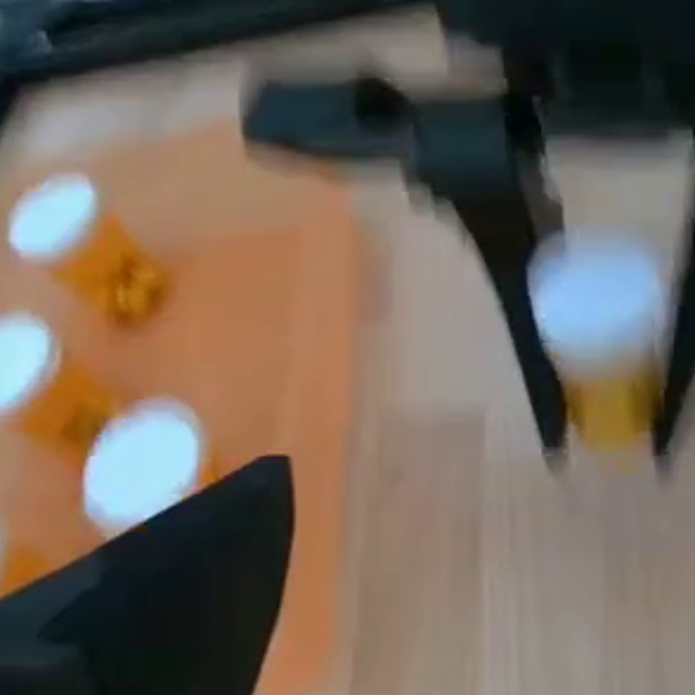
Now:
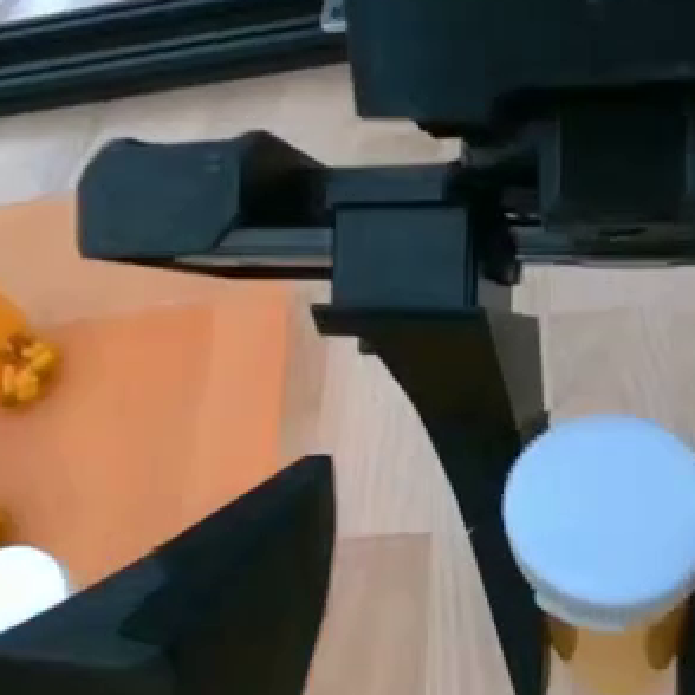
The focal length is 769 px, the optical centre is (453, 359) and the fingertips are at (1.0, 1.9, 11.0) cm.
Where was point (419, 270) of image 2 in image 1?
[476, 144]
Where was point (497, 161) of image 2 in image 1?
[528, 74]
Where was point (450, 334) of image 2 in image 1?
[498, 188]
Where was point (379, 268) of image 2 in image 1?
[450, 142]
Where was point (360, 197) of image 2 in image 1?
[437, 99]
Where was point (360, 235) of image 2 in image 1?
[438, 123]
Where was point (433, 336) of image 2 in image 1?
[488, 189]
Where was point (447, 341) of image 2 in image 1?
[497, 196]
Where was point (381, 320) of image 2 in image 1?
[452, 174]
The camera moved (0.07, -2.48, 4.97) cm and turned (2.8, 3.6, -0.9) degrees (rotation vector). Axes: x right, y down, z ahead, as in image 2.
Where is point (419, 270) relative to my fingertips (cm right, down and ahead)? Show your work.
In image 1: (476, 144)
Lens distortion: small
Without the rotation = (476, 144) rotated by (-2.8, -3.6, 0.9) degrees = (431, 184)
Shift in y = 184 − 270 = -86 px
Pixels from centre = 184 − 359 = -175 px
Depth = (focal length × move down − pixels from centre × move ahead) / shift = (769 × (-2.48) − (-175) × 4.97) / (-86) = (-1907.12 − (-869.75)) / (-86) = -1037.37 / (-86) = 12.1 cm
Right of the camera = (x − centre x) × depth / focal length = (419 − 453) × 12.1 / 769 = -0.5 cm
Down from the camera = (y − centre y) × depth / focal length = (270 − 359) × 12.1 / 769 = -1.4 cm
Offset = (right, down, depth) − fingertips = (-0.5, -1.4, 12.1) − (1.0, 1.9, 11.0) = (-1.5, -3.3, 1.1) cm
Between the fingers? no
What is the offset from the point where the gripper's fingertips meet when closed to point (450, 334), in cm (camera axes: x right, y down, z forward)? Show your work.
In image 1: (498, 188)
Lens distortion: small
Without the rotation = (498, 188) rotated by (-2.8, -3.6, 0.9) degrees = (452, 228)
Shift in y = 228 − 334 = -106 px
Pixels from centre = 228 − 359 = -131 px
Depth = (focal length × move down − pixels from centre × move ahead) / shift = (769 × (-2.48) − (-131) × 4.97) / (-106) = (-1907.12 − (-651.07)) / (-106) = -1256.05 / (-106) = 11.8 cm
Right of the camera = (x − centre x) × depth / focal length = (450 − 453) × 11.8 / 769 = 0.0 cm
Down from the camera = (y − centre y) × depth / focal length = (334 − 359) × 11.8 / 769 = -0.4 cm
Offset = (right, down, depth) − fingertips = (0.0, -0.4, 11.8) − (1.0, 1.9, 11.0) = (-1.0, -2.3, 0.8) cm
Between the fingers? no
